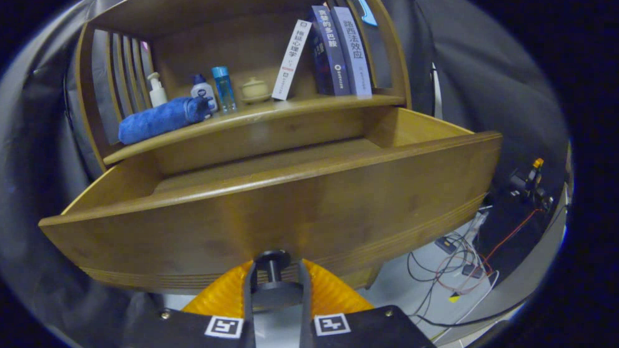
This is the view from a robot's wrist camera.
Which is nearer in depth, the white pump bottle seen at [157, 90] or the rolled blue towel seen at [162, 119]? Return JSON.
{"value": "rolled blue towel"}
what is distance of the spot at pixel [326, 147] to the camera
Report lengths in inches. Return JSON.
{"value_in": 17.0}
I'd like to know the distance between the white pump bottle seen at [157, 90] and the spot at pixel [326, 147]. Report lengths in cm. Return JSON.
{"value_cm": 46.4}
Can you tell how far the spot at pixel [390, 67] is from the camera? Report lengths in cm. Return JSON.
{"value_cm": 31.0}
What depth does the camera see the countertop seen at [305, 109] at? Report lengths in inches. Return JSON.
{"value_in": 11.2}
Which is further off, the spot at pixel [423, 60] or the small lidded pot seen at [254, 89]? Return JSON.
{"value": "spot at pixel [423, 60]"}
